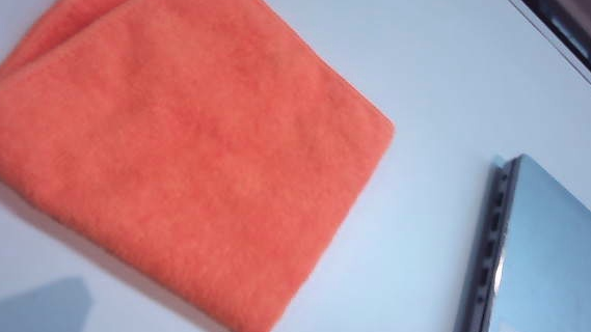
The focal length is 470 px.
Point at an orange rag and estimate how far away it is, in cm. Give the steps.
Location: (161, 116)
Edges: (39, 19), (339, 223)
Size in pixels = sqrt((339 - 39)^2 + (223 - 19)^2) = 363 px
Actual size ≈ 16.6 cm
Depth = focal length * actual size / size in pixels = 470 * 16.6 / 363 = 21.5 cm
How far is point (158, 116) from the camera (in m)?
0.217
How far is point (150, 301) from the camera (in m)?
0.204
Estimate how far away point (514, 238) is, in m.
0.312
